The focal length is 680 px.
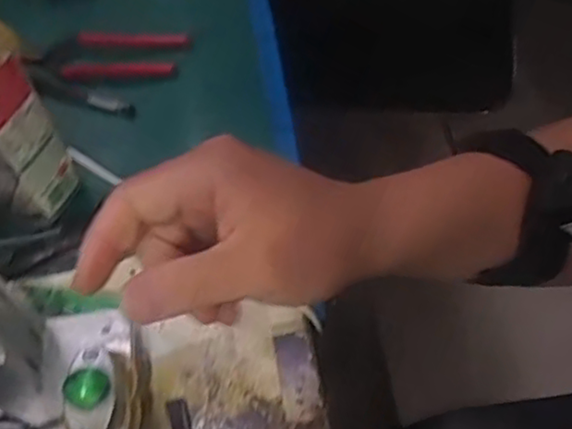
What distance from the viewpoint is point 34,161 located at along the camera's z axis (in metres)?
0.46

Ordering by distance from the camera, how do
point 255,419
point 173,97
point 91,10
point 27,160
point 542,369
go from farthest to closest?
point 542,369 > point 91,10 > point 173,97 > point 27,160 > point 255,419

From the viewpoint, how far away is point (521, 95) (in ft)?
3.32

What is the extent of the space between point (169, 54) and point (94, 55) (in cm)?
6.9

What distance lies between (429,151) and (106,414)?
870 mm

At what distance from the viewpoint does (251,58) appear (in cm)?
56.4

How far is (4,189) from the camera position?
1.512 feet

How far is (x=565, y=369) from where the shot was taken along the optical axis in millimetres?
992

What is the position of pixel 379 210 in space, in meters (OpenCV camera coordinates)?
(0.045, -0.001, 0.326)

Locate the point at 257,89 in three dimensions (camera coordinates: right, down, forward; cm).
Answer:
(-2.1, -9.6, 55.2)

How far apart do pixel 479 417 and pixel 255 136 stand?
0.916ft

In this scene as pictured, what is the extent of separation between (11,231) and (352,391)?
2.255 feet

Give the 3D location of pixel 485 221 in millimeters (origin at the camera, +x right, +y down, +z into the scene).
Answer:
(104, 4, 346)

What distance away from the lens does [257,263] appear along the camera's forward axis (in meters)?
0.28

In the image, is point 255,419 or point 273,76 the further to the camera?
point 273,76

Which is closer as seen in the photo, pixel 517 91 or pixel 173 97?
pixel 173 97

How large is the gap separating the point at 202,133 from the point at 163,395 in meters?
0.22

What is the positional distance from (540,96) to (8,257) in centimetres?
80.6

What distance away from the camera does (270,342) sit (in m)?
0.40

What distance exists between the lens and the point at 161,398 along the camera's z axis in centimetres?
39.4

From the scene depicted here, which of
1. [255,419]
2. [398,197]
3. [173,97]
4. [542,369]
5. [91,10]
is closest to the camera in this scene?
[398,197]

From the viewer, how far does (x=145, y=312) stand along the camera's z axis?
27.7 centimetres

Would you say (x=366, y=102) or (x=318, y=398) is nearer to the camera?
(x=318, y=398)
